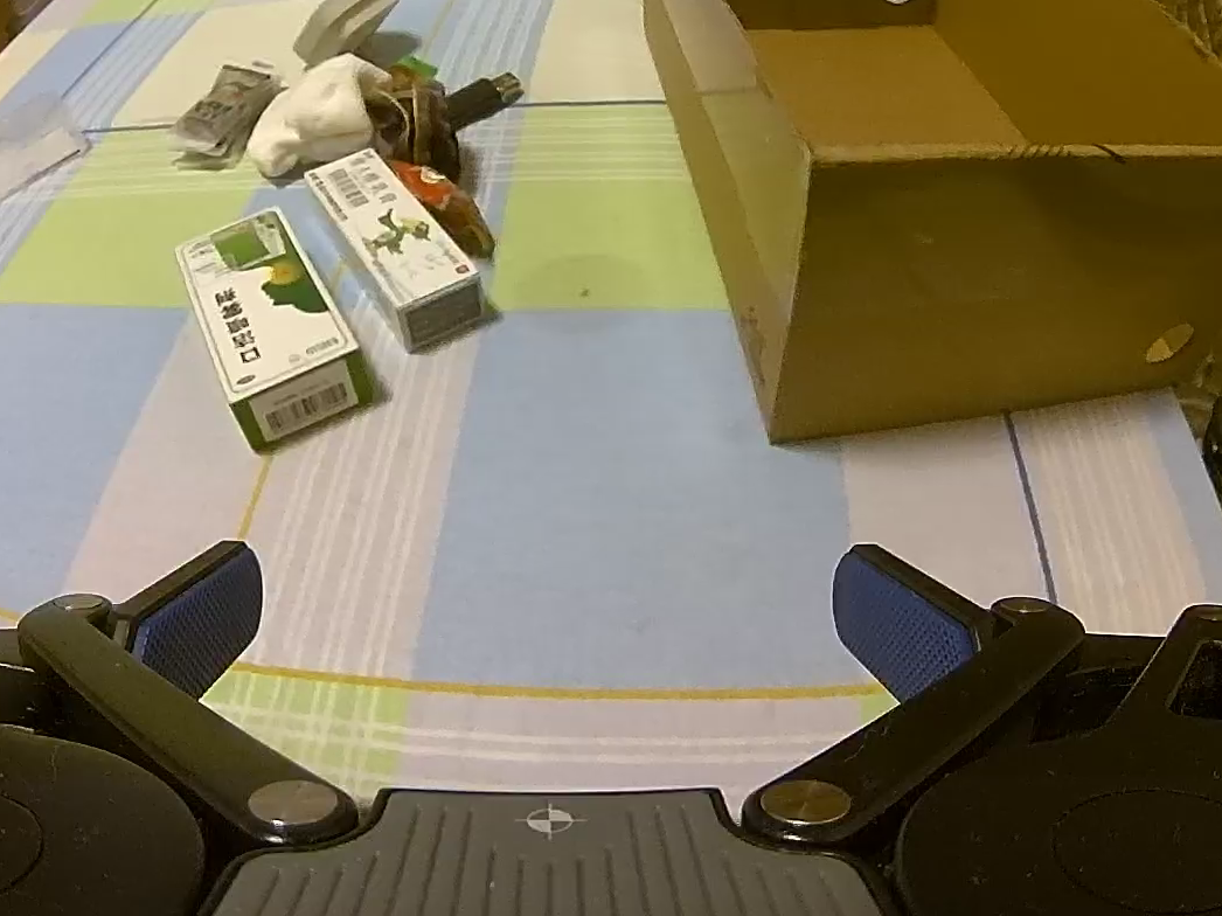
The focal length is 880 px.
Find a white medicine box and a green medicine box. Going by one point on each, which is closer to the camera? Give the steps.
White medicine box: at (394, 247), depth: about 38.1 cm
Green medicine box: at (277, 328), depth: about 34.3 cm
Depths: 34.3 < 38.1
Closer: green medicine box
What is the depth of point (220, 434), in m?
0.346
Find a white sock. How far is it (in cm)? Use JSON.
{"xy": [318, 118], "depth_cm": 44.3}
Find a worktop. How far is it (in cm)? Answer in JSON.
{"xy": [622, 539], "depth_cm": 30.3}
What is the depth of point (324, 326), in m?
0.343
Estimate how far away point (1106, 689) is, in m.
0.073
